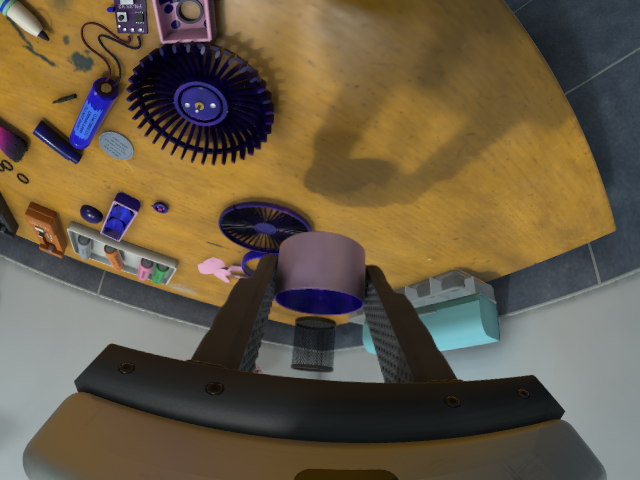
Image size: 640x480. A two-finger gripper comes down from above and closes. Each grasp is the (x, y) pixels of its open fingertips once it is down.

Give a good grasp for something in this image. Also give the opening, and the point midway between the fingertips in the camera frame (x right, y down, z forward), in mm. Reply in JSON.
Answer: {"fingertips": [[76, 89], [121, 120]], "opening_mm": 41, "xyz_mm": [-146, -89, 158]}

